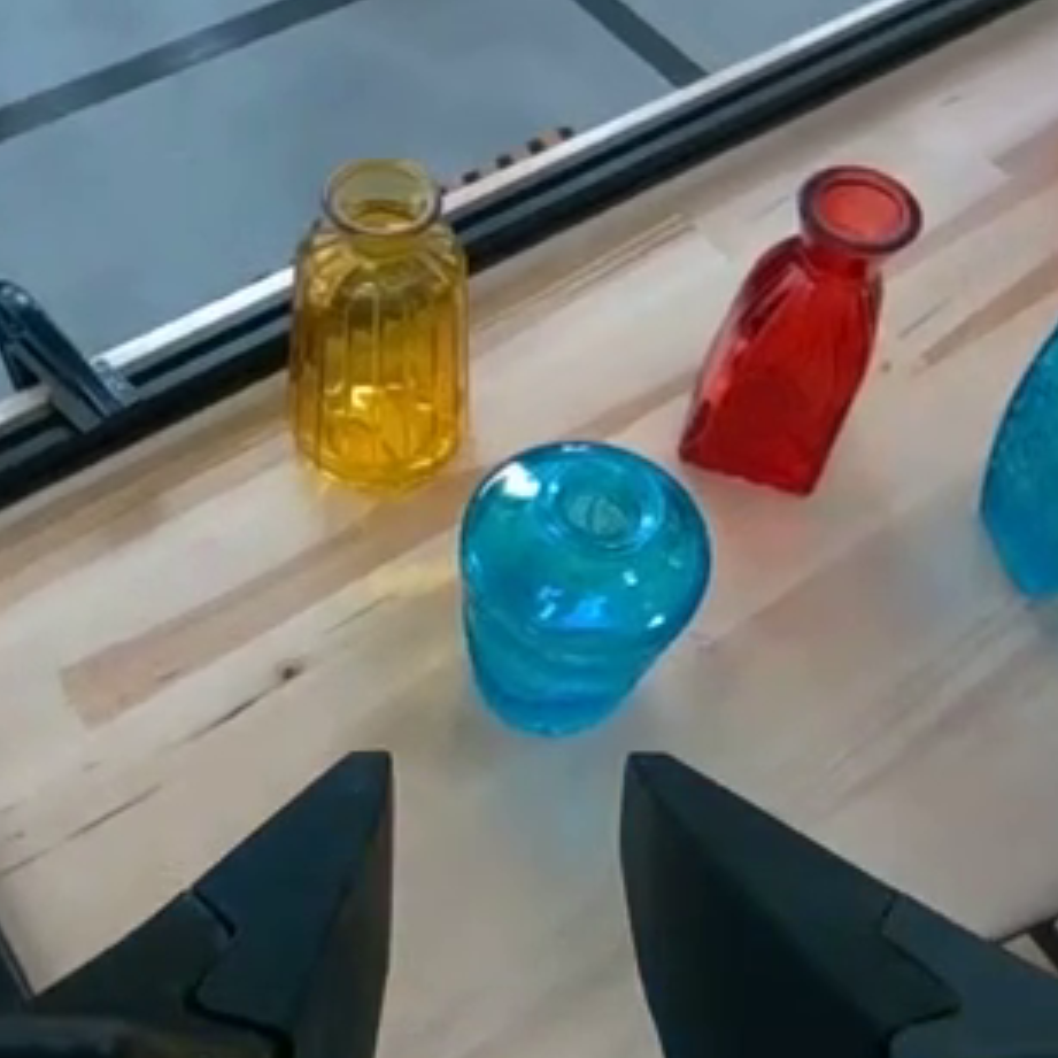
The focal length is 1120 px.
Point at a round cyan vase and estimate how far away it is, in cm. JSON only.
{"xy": [584, 584], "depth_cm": 29.4}
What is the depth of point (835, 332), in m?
0.359
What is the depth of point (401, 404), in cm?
37.7
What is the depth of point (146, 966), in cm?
6.4
